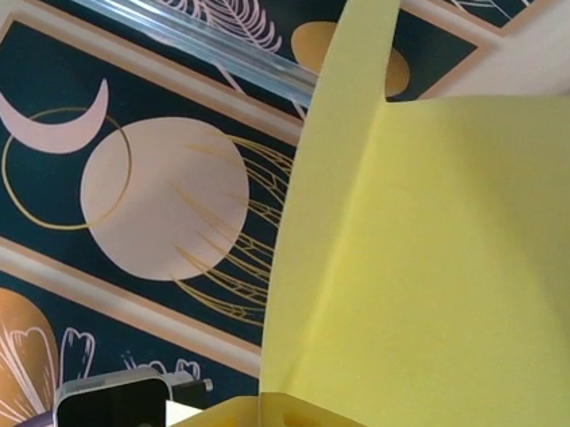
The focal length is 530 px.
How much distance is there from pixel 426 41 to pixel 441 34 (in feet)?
0.086

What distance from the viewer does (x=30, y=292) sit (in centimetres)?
71.9

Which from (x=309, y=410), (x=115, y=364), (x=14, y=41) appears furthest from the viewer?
(x=14, y=41)

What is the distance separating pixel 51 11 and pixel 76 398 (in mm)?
771

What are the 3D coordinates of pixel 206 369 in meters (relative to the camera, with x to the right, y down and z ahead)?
(-0.114, 0.227, 0.761)

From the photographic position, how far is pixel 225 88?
84.5 cm

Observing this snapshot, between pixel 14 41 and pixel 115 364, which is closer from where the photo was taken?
pixel 115 364

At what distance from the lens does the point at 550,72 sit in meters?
0.630

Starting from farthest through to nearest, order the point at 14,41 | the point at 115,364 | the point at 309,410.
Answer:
the point at 14,41
the point at 115,364
the point at 309,410

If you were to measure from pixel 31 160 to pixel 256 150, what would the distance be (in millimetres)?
336

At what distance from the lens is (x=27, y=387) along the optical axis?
2.288ft

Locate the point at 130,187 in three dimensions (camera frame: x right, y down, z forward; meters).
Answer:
(-0.232, -0.038, 0.784)

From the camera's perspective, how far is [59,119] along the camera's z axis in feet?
2.539

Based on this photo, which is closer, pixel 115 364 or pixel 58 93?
pixel 115 364

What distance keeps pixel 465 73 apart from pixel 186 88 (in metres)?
0.406

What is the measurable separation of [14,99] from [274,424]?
81.9 cm

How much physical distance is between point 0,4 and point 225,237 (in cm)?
49.3

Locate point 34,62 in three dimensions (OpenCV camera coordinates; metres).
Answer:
(-0.378, -0.228, 0.780)

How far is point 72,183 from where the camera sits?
0.762 meters

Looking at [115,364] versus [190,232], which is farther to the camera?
[190,232]

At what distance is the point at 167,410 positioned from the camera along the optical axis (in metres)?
0.200

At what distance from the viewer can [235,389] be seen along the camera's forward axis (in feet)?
2.507

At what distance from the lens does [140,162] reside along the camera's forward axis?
31.31 inches
